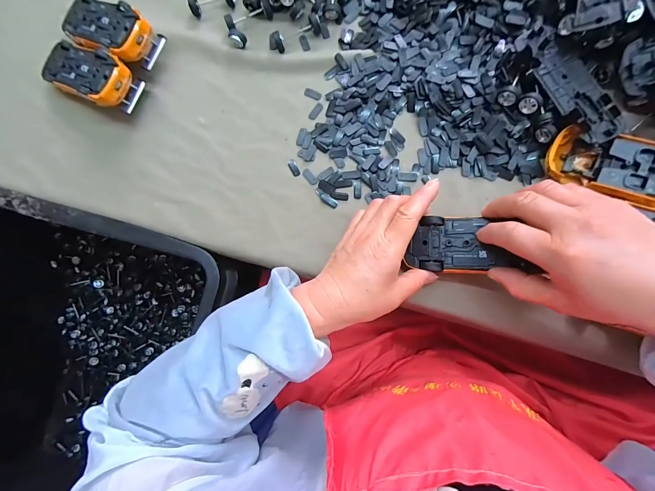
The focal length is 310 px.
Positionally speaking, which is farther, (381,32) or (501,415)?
(381,32)

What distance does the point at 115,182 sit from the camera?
0.355m

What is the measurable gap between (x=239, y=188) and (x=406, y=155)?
18.4 centimetres

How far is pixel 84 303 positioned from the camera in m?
0.679

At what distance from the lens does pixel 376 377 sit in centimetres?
44.5

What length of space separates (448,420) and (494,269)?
12.8 centimetres

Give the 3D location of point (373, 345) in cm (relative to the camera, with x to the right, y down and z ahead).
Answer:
(6.5, 14.3, 44.5)

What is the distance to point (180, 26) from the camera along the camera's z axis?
36.1cm

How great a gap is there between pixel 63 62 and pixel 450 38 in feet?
1.400

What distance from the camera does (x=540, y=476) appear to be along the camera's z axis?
0.198 metres

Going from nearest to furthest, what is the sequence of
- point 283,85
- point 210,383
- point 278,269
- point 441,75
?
point 210,383
point 278,269
point 441,75
point 283,85

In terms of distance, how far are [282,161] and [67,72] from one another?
26.0 centimetres

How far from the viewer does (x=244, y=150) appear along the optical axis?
348mm

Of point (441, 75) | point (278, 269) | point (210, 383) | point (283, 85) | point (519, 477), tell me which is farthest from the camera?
point (283, 85)

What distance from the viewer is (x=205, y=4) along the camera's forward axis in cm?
36.5

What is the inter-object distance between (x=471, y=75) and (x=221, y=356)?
1.180 ft

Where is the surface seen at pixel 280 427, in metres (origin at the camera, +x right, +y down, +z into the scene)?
(-0.056, 0.216, 0.369)

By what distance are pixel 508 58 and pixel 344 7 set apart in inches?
7.12

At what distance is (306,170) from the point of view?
1.112 feet

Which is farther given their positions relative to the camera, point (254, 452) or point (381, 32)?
point (381, 32)

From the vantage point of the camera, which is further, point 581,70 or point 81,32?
point 81,32

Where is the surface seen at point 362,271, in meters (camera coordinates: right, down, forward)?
(0.029, 0.022, 0.259)

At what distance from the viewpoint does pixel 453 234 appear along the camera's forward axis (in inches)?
11.40
